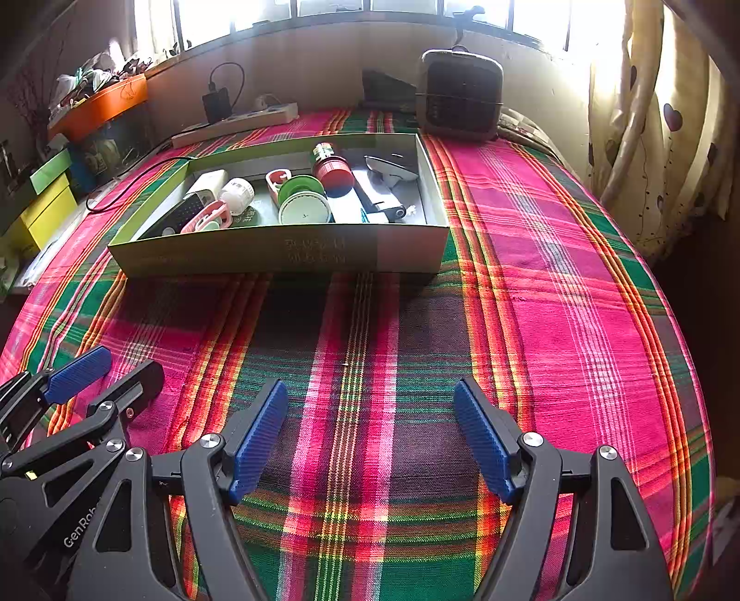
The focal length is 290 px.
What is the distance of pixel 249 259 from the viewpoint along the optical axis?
0.517 feet

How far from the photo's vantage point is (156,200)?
0.634 ft

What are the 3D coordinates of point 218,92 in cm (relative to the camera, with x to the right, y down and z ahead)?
(-27.4, -39.8, 35.0)

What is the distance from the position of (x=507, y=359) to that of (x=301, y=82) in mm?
592

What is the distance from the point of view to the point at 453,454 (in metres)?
0.103

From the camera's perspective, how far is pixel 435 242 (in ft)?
0.480

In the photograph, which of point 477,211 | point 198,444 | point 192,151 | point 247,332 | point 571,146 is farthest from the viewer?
point 571,146

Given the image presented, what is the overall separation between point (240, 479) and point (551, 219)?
282 millimetres

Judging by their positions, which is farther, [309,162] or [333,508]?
[309,162]

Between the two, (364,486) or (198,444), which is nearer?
(198,444)

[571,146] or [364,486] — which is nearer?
[364,486]

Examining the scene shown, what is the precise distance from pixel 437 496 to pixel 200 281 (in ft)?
0.596

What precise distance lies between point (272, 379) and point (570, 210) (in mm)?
303

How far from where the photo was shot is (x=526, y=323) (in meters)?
0.142

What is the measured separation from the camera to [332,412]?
0.116 metres

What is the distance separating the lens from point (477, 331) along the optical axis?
14.0 centimetres

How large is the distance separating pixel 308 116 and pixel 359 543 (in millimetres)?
564

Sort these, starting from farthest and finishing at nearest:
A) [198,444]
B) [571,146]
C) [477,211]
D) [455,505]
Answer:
[571,146]
[477,211]
[455,505]
[198,444]

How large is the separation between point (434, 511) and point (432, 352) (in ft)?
0.241

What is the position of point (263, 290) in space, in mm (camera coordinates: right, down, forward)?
(-62, -12, 159)

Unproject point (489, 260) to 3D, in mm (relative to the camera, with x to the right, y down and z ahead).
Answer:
(79, -32, 173)

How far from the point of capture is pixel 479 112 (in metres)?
0.290

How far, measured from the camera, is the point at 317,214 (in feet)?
0.564
